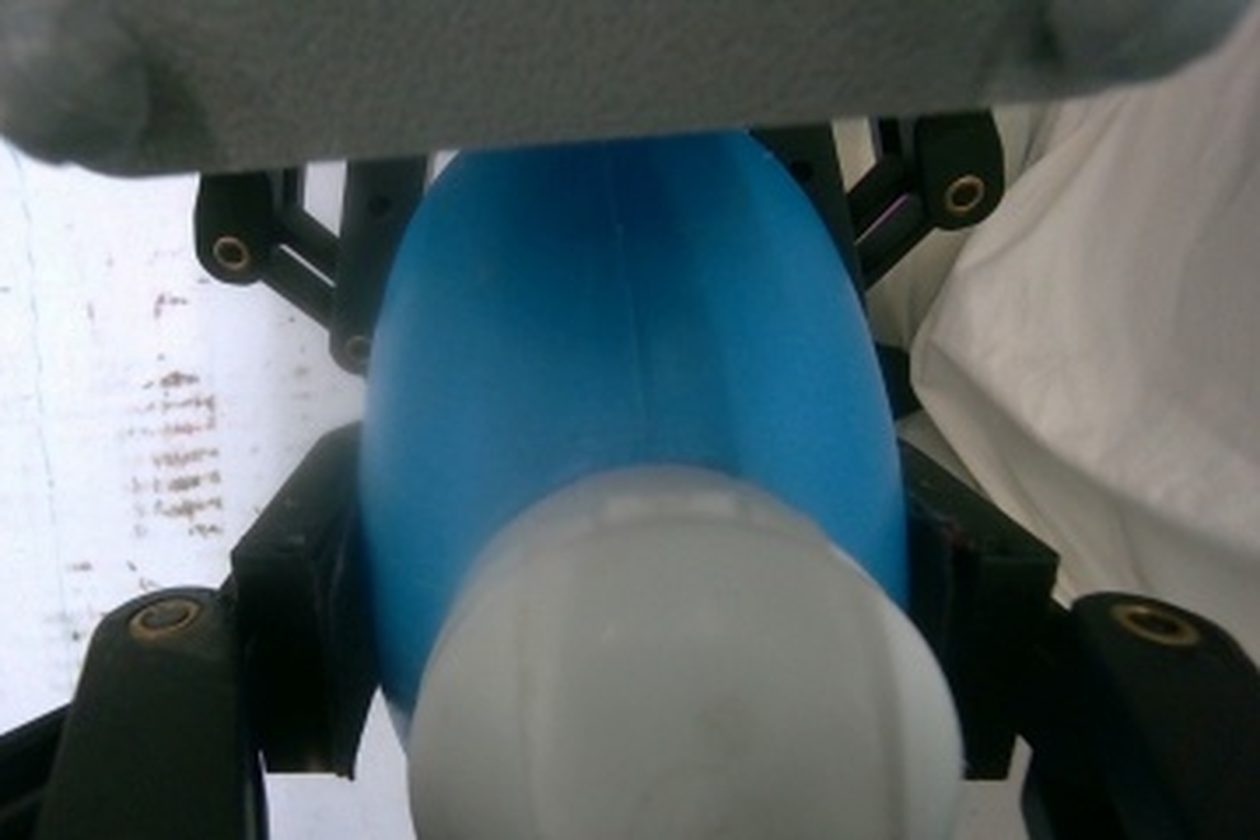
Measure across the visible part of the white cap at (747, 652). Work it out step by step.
True size ≈ 3.7 cm
Opposite edges: (435, 652), (925, 652)
Apparent size = 925 - 435 = 490 px
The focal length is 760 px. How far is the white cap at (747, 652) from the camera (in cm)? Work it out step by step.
Depth = focal length · true size / apparent size = 760 · 3.7 / 490 = 5.7 cm
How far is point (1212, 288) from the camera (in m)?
0.315
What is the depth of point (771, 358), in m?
0.072
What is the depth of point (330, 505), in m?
0.079
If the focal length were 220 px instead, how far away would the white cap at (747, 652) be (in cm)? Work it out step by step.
Depth = focal length · true size / apparent size = 220 · 3.7 / 490 = 1.7 cm
